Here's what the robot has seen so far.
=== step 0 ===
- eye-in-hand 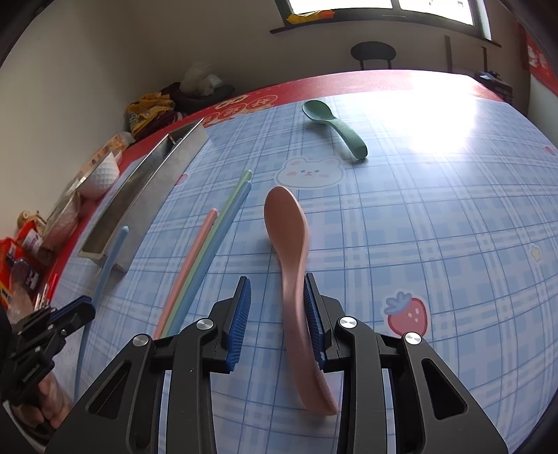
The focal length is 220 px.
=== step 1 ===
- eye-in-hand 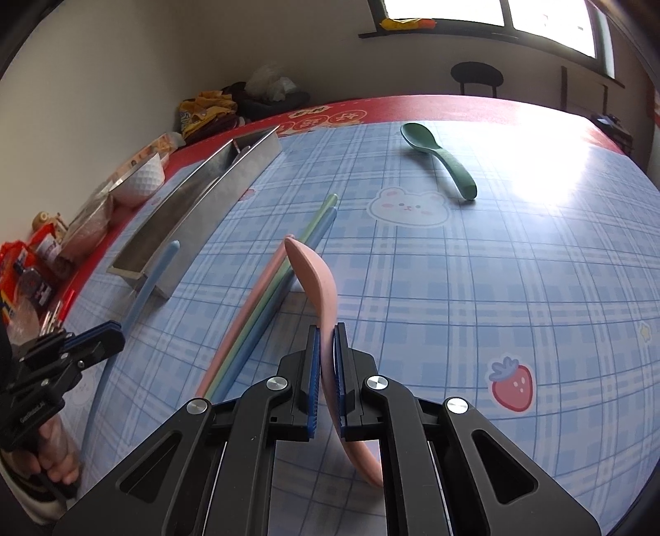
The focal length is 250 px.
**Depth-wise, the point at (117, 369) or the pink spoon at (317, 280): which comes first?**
The pink spoon at (317, 280).

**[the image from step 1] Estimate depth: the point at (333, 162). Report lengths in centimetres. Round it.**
27 cm.

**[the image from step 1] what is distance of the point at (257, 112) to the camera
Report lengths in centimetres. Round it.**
88 cm.

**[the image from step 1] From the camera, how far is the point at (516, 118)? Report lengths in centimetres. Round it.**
28 cm.

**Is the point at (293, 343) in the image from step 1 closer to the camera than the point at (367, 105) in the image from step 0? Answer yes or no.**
Yes.

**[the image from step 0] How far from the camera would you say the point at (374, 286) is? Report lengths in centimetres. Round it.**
11 cm.

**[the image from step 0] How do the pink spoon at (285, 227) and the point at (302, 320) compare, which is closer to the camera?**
The point at (302, 320).

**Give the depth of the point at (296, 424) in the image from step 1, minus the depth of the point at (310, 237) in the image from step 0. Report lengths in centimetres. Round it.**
-9 cm.

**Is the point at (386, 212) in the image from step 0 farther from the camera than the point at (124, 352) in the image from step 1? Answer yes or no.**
No.

